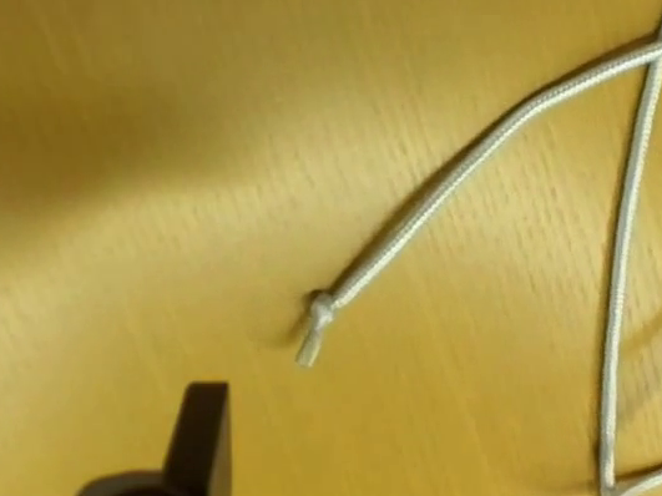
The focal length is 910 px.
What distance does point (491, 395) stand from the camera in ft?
1.252

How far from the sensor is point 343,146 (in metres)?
0.342

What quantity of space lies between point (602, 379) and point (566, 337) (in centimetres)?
2.8

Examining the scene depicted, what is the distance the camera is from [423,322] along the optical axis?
14.39 inches

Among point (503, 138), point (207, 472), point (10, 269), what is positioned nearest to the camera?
point (207, 472)

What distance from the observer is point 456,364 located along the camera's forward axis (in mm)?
374

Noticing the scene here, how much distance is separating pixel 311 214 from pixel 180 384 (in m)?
0.081

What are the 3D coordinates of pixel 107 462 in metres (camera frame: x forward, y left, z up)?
(0.338, 0.084, -0.081)

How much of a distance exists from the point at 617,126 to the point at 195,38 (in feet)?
0.570

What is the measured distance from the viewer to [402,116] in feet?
1.137

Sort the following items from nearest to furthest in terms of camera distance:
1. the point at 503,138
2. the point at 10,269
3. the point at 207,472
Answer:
the point at 207,472 → the point at 10,269 → the point at 503,138

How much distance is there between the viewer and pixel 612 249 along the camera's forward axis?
0.385 metres

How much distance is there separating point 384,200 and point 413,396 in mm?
83

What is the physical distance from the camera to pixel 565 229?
1.237 ft

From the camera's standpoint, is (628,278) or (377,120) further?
(628,278)

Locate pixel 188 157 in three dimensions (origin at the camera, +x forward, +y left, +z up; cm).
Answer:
(32.5, 5.1, 3.2)

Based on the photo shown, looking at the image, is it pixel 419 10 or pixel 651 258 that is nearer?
pixel 419 10

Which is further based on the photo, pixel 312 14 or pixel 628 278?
pixel 628 278

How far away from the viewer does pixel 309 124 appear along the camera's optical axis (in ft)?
1.105

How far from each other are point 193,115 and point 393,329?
0.377 feet

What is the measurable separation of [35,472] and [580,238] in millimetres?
233

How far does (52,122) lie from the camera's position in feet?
1.015

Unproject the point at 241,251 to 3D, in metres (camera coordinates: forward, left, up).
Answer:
(0.338, 0.033, -0.001)
